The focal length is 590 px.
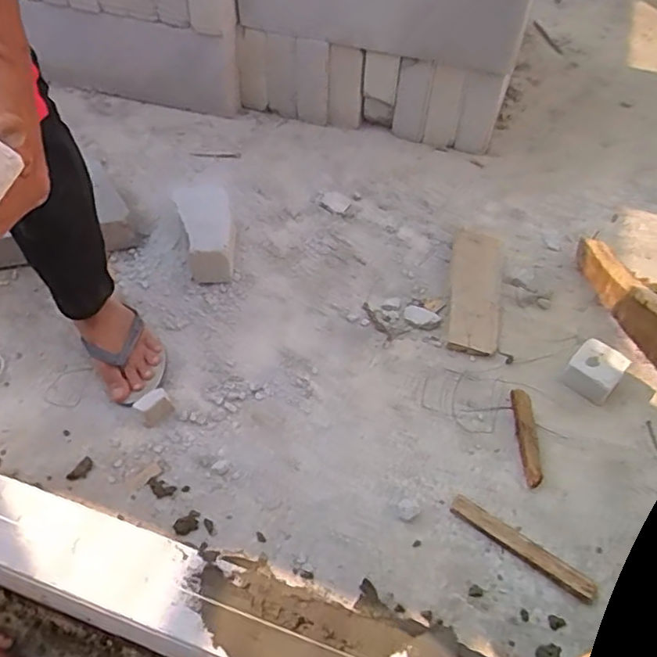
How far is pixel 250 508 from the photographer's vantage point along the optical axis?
80.2 centimetres

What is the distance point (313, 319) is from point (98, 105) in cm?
83.8

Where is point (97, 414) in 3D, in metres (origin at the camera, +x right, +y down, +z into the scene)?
(-0.346, 0.129, 0.878)

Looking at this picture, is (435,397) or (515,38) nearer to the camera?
(435,397)

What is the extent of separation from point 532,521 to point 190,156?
39.63 inches

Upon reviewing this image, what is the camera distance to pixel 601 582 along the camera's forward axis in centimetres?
74.9

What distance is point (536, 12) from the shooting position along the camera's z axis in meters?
1.861

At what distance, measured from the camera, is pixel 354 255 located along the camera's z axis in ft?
3.619

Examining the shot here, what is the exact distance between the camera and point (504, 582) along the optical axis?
0.746 m

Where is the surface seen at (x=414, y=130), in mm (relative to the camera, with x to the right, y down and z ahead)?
(195, -447, 1321)

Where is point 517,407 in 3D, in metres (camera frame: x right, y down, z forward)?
(0.284, 0.118, 0.882)

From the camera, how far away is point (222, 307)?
101.5cm

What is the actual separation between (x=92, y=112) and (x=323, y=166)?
0.583m

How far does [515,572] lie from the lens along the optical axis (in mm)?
755

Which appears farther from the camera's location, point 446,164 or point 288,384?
point 446,164

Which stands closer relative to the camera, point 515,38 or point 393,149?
point 515,38

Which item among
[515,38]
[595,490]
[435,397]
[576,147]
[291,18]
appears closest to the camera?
[595,490]

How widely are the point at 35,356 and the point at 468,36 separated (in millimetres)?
982

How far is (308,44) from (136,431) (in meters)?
0.873

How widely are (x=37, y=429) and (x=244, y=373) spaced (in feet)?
1.021

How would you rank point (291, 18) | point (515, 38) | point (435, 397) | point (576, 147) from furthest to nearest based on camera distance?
point (576, 147) > point (291, 18) > point (515, 38) > point (435, 397)

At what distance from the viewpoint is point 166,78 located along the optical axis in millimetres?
1346

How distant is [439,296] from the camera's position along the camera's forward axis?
1.040 metres
